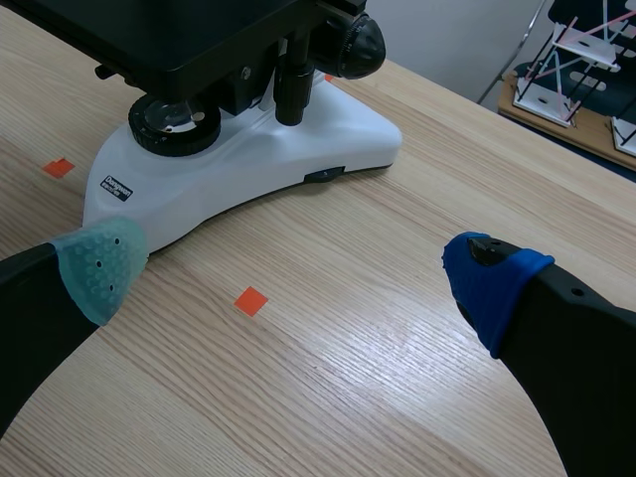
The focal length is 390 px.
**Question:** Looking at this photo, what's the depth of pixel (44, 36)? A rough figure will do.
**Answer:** roughly 0.44 m

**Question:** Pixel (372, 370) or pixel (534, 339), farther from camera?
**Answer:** pixel (372, 370)

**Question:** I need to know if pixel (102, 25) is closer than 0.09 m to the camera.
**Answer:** nope

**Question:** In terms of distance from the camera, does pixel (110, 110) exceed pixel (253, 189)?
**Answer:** yep

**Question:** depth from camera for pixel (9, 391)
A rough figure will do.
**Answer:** roughly 0.08 m

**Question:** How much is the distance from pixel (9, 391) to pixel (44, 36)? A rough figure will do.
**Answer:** roughly 0.51 m

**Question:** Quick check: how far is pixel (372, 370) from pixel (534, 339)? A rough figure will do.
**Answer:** roughly 0.22 m

